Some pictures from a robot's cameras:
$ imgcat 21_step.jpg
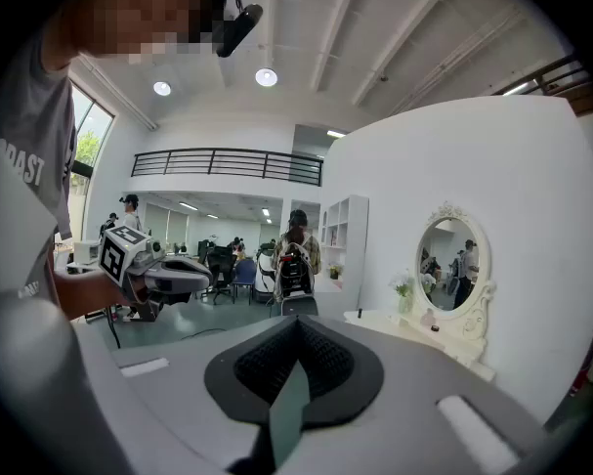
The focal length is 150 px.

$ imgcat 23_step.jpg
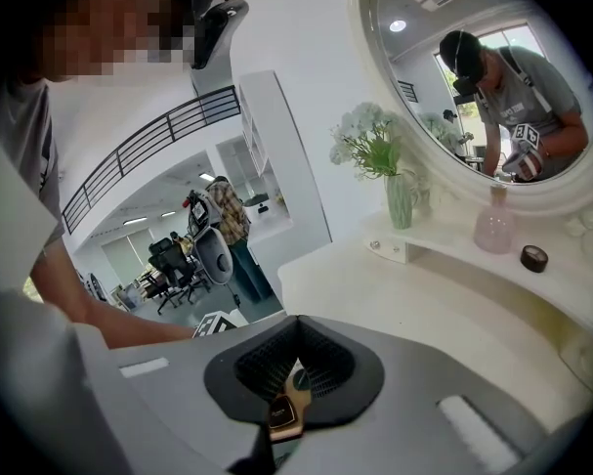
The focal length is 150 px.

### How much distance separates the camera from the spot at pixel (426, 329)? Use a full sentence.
Measured from the camera, the spot at pixel (426, 329) is 0.17 metres away.

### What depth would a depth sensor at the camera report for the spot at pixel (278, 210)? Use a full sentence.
The spot at pixel (278, 210) sits 1.64 metres from the camera.

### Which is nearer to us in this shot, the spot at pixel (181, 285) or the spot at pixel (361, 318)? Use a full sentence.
Comparing how far the spot at pixel (181, 285) and the spot at pixel (361, 318) are from the camera, the nearer is the spot at pixel (361, 318).

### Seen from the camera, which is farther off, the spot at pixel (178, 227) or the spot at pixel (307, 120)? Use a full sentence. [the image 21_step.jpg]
Depth comparison of the spot at pixel (178, 227) and the spot at pixel (307, 120): the farther is the spot at pixel (178, 227).

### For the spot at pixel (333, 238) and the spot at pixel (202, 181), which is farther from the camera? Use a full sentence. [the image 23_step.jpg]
Ranking the spot at pixel (333, 238) and the spot at pixel (202, 181) by depth, the farther comes out as the spot at pixel (202, 181).

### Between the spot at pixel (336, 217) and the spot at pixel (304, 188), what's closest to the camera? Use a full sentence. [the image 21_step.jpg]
Of the spot at pixel (336, 217) and the spot at pixel (304, 188), the camera is closer to the spot at pixel (336, 217).

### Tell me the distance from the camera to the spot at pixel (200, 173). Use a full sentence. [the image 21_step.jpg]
The picture puts the spot at pixel (200, 173) at a depth of 3.56 metres.

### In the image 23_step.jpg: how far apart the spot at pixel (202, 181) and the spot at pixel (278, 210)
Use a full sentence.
The spot at pixel (202, 181) and the spot at pixel (278, 210) are 3.57 metres apart.

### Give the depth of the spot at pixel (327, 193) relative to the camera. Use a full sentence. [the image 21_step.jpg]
Relative to the camera, the spot at pixel (327, 193) sits at a depth of 3.12 metres.

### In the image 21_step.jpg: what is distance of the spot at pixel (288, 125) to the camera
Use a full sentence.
Relative to the camera, the spot at pixel (288, 125) sits at a depth of 3.81 metres.

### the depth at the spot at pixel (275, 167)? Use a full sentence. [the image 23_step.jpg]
The camera sees the spot at pixel (275, 167) at a depth of 0.89 metres.

